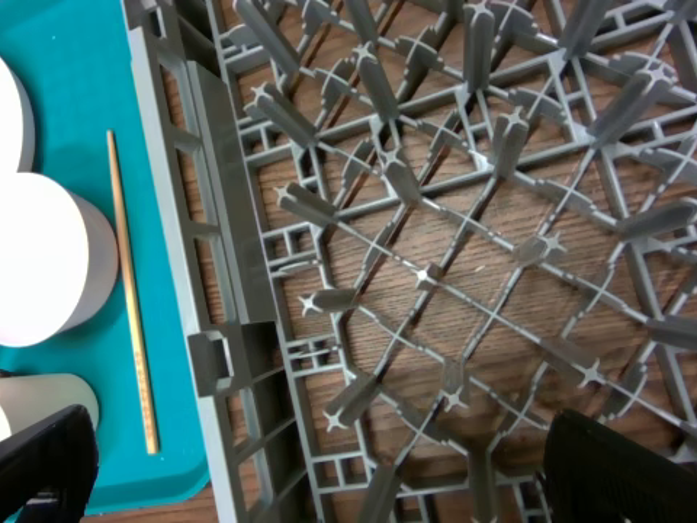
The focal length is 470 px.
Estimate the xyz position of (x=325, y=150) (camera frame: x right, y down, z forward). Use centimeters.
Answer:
(-1.5, -7.0, 29.7)

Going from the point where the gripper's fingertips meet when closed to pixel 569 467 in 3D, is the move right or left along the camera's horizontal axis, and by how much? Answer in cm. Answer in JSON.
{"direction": "right", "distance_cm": 4.7}

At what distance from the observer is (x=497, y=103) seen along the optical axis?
0.918 feet

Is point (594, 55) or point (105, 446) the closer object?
point (594, 55)

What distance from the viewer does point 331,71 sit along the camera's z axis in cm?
28.0

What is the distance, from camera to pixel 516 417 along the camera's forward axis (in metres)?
0.271

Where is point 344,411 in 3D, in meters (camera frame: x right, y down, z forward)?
(-0.002, 0.067, 0.211)

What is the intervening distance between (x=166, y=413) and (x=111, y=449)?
56 millimetres

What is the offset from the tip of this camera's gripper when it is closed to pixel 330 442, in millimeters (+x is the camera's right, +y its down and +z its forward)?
(-5, 79, 201)

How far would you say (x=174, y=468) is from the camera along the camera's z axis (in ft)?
1.061

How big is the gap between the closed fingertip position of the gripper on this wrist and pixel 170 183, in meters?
0.168

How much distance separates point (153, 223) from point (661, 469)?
1.087 feet

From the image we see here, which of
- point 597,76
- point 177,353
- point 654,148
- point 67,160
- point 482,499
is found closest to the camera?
point 482,499

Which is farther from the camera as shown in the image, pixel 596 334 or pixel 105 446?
pixel 105 446

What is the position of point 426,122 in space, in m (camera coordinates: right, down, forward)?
(0.045, -0.081, 0.278)

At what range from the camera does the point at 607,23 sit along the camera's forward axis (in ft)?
0.872

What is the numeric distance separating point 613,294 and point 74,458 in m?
0.265

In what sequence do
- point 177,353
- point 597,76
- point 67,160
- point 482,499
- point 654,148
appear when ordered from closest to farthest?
point 482,499, point 654,148, point 597,76, point 177,353, point 67,160

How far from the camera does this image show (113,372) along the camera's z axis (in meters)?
0.338

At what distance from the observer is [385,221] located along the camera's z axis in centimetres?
29.6

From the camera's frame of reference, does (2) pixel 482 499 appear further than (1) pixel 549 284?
No

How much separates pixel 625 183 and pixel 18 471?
0.291 meters

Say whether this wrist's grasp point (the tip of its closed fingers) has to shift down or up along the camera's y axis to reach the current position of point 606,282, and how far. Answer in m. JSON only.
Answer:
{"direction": "up", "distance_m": 0.024}

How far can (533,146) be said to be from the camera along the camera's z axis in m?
0.279

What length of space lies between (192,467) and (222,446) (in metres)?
0.132

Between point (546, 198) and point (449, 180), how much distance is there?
55mm

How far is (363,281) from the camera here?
29.7 cm
